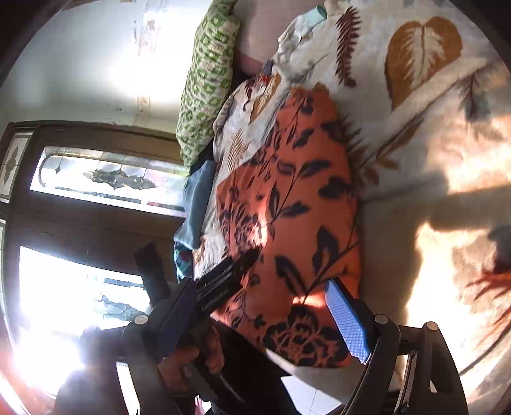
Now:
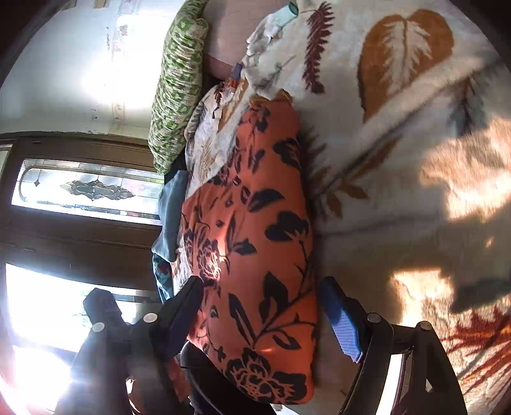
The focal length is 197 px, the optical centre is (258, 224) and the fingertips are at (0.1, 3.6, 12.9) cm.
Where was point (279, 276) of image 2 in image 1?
[331, 230]
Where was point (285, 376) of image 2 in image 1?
[330, 333]
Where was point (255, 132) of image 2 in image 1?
[298, 115]
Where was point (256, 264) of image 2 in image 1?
[309, 221]
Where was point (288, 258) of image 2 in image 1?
[339, 214]
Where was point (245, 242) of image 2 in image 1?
[296, 205]
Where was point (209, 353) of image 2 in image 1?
[241, 326]
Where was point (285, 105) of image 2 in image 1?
[323, 95]
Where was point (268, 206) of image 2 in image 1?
[320, 171]
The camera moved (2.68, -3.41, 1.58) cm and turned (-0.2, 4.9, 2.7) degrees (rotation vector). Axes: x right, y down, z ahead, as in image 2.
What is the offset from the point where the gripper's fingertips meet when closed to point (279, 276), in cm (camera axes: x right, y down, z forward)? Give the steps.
Match in image 1: (331, 230)
Lens distortion: small
Without the rotation = (331, 230) rotated by (0.2, -4.9, -2.7) degrees = (313, 226)
Shift in y = 226 − 276 = -50 px
Pixels from centre = 226 − 224 = 2 px
Depth = (focal length × move down − pixels from centre × move ahead) / shift = (197 × (-3.41) − 2 × 1.58) / (-50) = (-671.77 − 3.16) / (-50) = -674.93 / (-50) = 13.5 cm
Right of the camera = (x − centre x) × depth / focal length = (279 − 258) × 13.5 / 197 = 1.4 cm
Down from the camera = (y − centre y) × depth / focal length = (276 − 224) × 13.5 / 197 = 3.6 cm
Offset = (right, down, depth) − fingertips = (1.4, 3.6, 13.5) − (0.1, 3.6, 12.9) = (1.3, 0.0, 0.6) cm
If I closed now, would that point be between the fingertips? maybe
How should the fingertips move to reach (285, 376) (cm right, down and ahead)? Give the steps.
Match in image 1: (330, 333)
Lens distortion: too large to triangulate
Estimated depth ≈ 11.1 cm
Right of the camera ≈ 1.9 cm
Down from the camera ≈ 11.1 cm
Offset = (right, down, depth) − fingertips = (1.9, 11.1, 11.1) − (0.1, 3.6, 12.9) = (1.8, 7.5, -1.8) cm
If I closed now, would that point be between the fingertips? no
